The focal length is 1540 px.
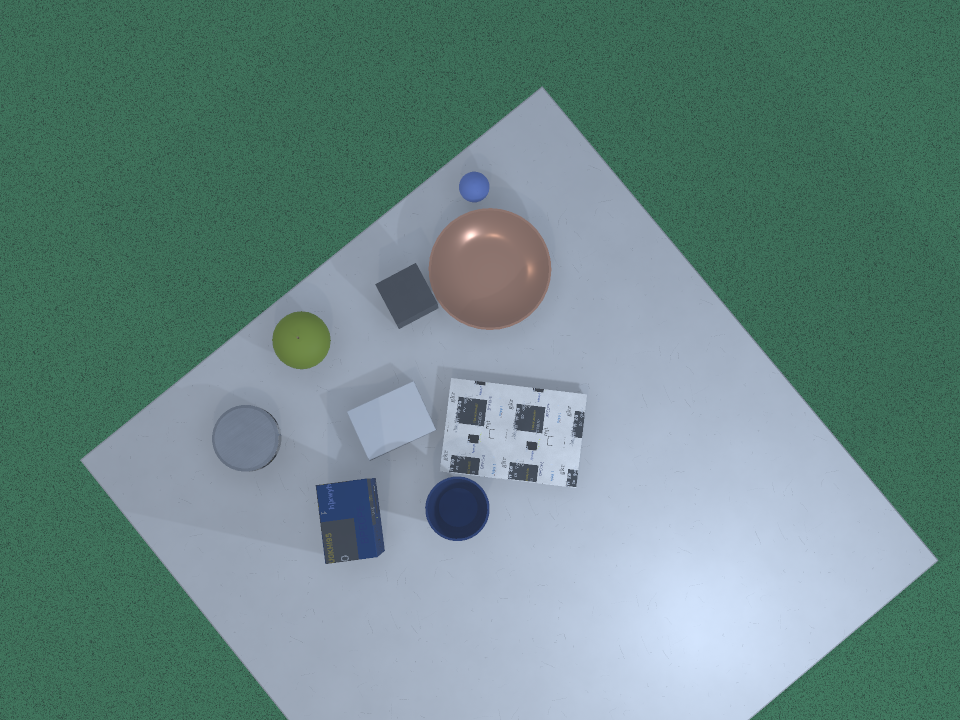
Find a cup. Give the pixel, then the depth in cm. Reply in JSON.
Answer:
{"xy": [457, 508], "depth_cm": 198.7}

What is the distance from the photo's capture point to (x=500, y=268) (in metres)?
2.01

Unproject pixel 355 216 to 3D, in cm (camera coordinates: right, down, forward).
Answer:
(-21.3, -24.5, 263.8)

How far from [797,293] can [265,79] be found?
0.98m

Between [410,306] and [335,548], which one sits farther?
[410,306]

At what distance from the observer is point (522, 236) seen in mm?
2000

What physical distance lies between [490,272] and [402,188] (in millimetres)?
673

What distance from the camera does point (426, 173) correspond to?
2644mm

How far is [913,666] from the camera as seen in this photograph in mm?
2584

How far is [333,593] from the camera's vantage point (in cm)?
198.2

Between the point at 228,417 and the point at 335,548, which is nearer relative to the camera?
the point at 335,548

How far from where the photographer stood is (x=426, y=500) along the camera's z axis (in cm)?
190.8

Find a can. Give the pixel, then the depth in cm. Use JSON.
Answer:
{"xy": [246, 438], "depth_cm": 196.2}

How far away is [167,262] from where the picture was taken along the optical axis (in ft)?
8.63

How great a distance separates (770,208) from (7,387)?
1.33 metres

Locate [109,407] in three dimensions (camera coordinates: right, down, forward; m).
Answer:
(-0.627, 0.080, 2.612)

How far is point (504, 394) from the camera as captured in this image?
1.99 meters

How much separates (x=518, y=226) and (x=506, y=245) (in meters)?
0.03

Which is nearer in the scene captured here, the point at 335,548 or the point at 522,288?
the point at 335,548
